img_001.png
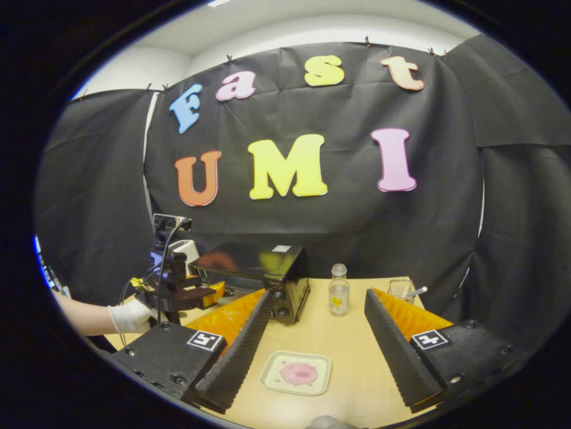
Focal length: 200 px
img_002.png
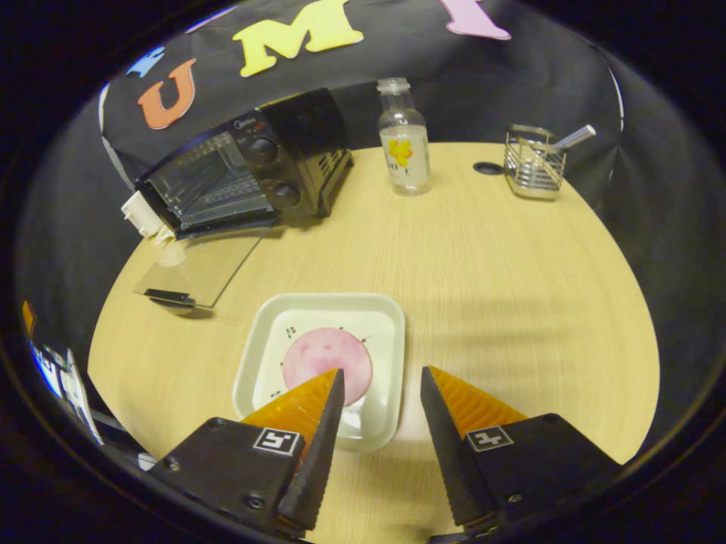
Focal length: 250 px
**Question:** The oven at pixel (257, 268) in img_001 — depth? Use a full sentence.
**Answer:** Relative to the camera, the oven at pixel (257, 268) in img_001 sits at a depth of 48.6cm.

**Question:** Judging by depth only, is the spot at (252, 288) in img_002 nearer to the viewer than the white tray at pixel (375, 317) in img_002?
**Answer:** Nope.

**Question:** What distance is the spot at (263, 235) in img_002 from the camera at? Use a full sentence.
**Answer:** The camera depth at the spot at (263, 235) in img_002 is 33.8cm.

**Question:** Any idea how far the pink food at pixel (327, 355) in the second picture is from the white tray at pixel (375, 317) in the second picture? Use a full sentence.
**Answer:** In the real scene, the pink food at pixel (327, 355) in the second picture and the white tray at pixel (375, 317) in the second picture are separated by 5.5cm, point to point.

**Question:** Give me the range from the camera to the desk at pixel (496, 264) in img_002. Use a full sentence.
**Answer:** The range from the camera to the desk at pixel (496, 264) in img_002 is 20.4cm.

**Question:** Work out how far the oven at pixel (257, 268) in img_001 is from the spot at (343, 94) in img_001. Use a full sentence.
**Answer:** The straight-line distance between the oven at pixel (257, 268) in img_001 and the spot at (343, 94) in img_001 is 87.5cm.

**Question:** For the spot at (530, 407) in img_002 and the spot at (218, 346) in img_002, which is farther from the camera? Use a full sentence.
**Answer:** As for the spot at (530, 407) in img_002 and the spot at (218, 346) in img_002, the farther away is the spot at (218, 346) in img_002.

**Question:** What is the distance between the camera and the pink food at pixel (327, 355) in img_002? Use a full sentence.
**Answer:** The z-distance from the camera to the pink food at pixel (327, 355) in img_002 is 18.6cm.

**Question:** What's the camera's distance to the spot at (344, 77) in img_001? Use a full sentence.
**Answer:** Looking through the camera, the spot at (344, 77) in img_001 is about 66.0cm away.

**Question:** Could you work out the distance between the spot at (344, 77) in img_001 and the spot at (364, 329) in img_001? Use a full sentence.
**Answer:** distance from the spot at (344, 77) in img_001 to the spot at (364, 329) in img_001 is roughly 114.3cm

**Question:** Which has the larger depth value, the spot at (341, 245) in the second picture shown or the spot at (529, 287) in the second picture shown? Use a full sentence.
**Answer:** Given the spot at (341, 245) in the second picture shown and the spot at (529, 287) in the second picture shown, the farther one from the lens is the spot at (341, 245) in the second picture shown.

